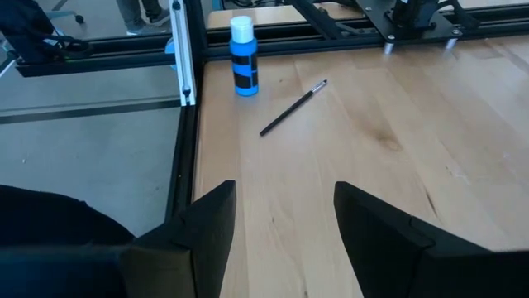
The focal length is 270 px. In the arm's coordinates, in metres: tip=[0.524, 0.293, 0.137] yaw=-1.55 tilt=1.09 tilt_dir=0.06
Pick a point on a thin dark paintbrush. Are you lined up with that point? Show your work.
Thin dark paintbrush: pixel (294, 108)
Spot straight below the gripper: (288, 288)
Offset right in the picture ≈ 0.019 m
Offset up in the picture ≈ 0.216 m
Picture right, in the arm's axes = (cos(yaw), sin(yaw)) = (cos(-1.55), sin(-1.55)) = (0.021, -1.000)
Picture up, in the arm's axes = (-sin(yaw), cos(yaw)) = (1.000, 0.021)
Move = offset right * picture right + offset up * picture up = 0.019 * (0.021, -1.000) + 0.216 * (1.000, 0.021) = (0.216, -0.014) m
New position = tip + move = (0.524, 0.293) + (0.216, -0.014) = (0.740, 0.279) m
Length of the move = sqrt(0.216^2 + (-0.014)^2) = 0.216 m
Lined up (within 0.02 m)? 0.216 >= 0.02, so no
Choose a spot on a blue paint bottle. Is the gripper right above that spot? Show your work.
Blue paint bottle: pixel (244, 56)
Spot straight below the gripper: (288, 288)
Offset right in the picture ≈ -0.041 m
Offset up in the picture ≈ 0.244 m
Picture right, in the arm's axes = (cos(yaw), sin(yaw)) = (cos(-1.55), sin(-1.55)) = (0.021, -1.000)
Picture up, in the arm's axes = (-sin(yaw), cos(yaw)) = (1.000, 0.021)
Move = offset right * picture right + offset up * picture up = -0.041 * (0.021, -1.000) + 0.244 * (1.000, 0.021) = (0.243, 0.046) m
New position = tip + move = (0.524, 0.293) + (0.243, 0.046) = (0.767, 0.339) m
Length of the move = sqrt(0.243^2 + 0.046^2) = 0.247 m
Lined up (within 0.02 m)? 0.247 >= 0.02, so no
